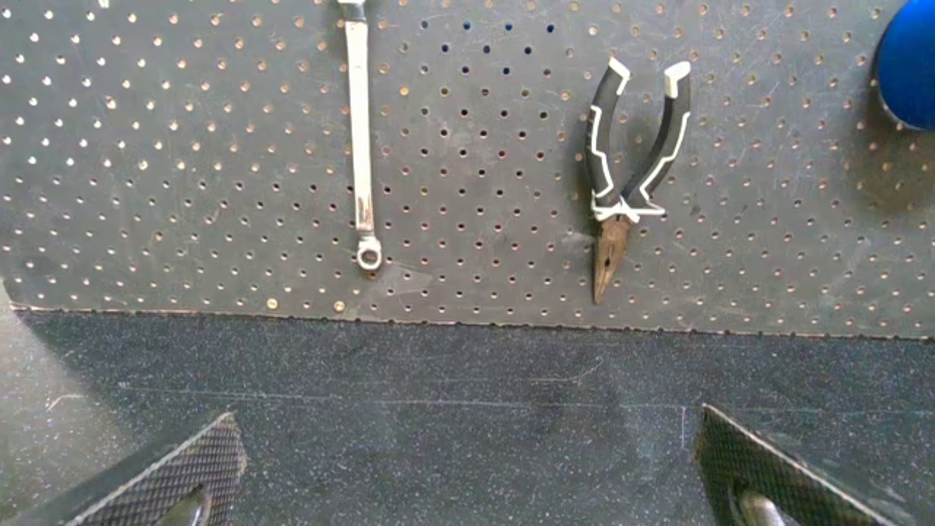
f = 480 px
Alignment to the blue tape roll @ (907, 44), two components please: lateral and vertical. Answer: 25 centimetres to the right, then 7 centimetres up
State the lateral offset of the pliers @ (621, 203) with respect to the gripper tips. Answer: 9 centimetres to the right
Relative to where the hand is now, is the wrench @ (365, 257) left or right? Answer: left
